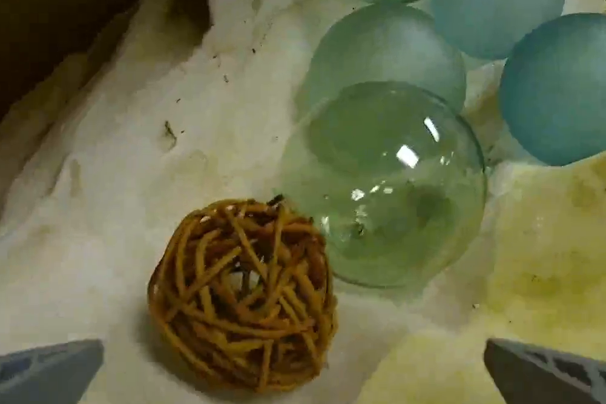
Hey, how wide's the wicker ball?
a) 14.8 centimetres b) 7.2 centimetres
b) 7.2 centimetres
